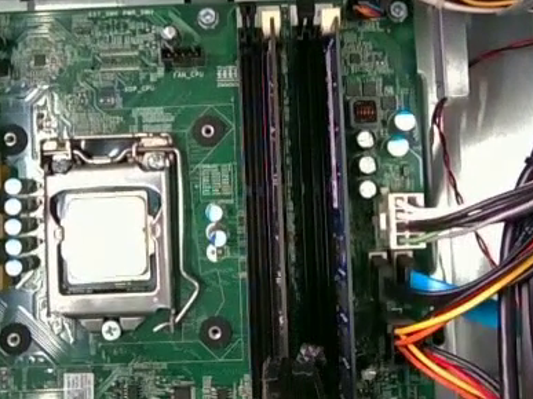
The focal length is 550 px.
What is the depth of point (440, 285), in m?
0.171
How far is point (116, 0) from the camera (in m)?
0.217
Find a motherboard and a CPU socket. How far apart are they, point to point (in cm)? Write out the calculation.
Motherboard: pixel (70, 252), depth ≈ 19.9 cm
CPU socket: pixel (113, 208), depth ≈ 20.0 cm
Difference in the image plane ≈ 2.3 cm
Depth difference = 20.0 - 19.9 = 0.1 cm
Total distance = sqrt(difference in the image plane^2 + depth difference^2) = sqrt(2.3^2 + 0.1^2) = 2.3 cm
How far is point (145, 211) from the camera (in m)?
0.200
